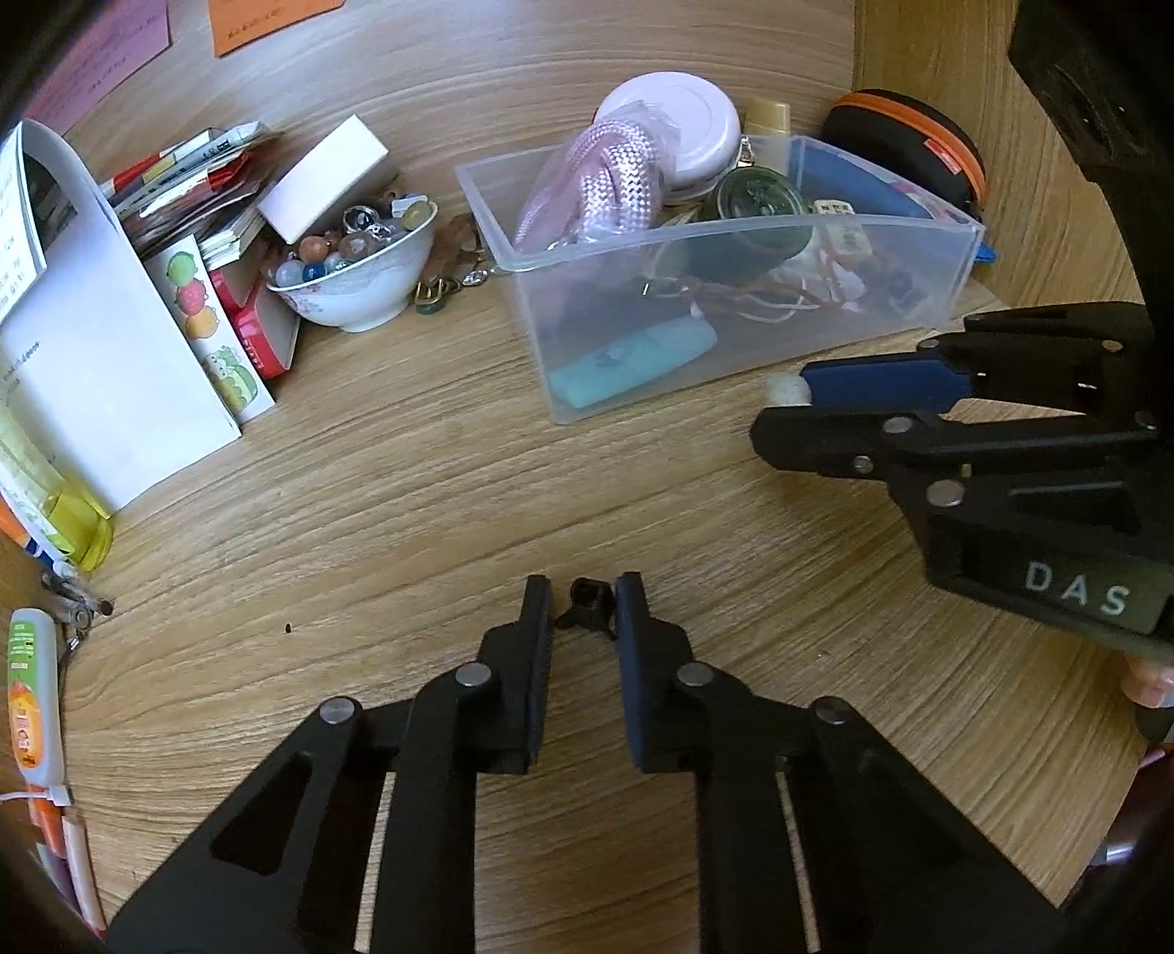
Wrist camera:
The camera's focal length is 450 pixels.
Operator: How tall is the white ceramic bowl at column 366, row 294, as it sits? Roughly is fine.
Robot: 5 cm.
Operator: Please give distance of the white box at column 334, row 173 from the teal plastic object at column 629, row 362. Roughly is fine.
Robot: 18 cm.
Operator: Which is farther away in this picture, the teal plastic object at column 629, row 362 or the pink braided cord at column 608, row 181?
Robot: The teal plastic object.
